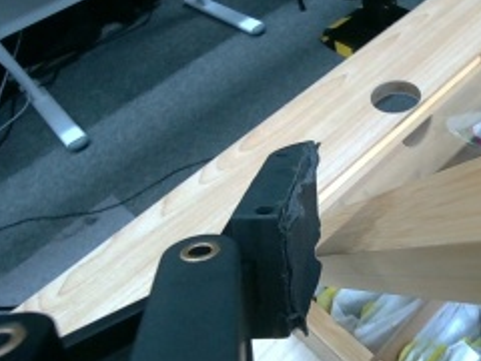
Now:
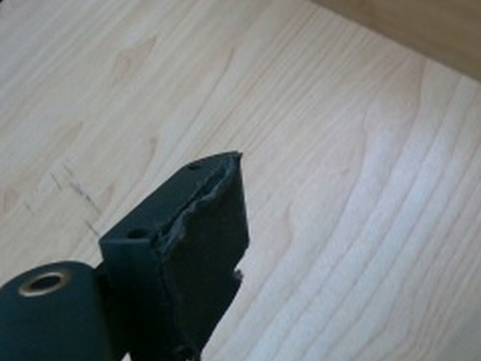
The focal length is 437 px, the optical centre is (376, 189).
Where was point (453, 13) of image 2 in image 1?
out of view
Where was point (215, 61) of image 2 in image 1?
out of view
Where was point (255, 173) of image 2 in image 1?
out of view
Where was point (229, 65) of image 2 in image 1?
out of view
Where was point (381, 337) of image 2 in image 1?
out of view
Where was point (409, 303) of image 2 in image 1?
out of view
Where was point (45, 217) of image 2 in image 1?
out of view
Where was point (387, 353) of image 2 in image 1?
out of view
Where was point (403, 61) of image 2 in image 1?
out of view
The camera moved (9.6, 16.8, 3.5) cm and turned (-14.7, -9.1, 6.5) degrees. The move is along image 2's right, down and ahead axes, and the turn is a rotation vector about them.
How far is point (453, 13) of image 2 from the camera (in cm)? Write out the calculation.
Match in image 1: out of view, so can't triangulate
Depth by eye ≈ 15.8 cm
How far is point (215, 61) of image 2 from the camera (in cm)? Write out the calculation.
Match in image 1: out of view, so can't triangulate
Depth by eye ≈ 24.2 cm
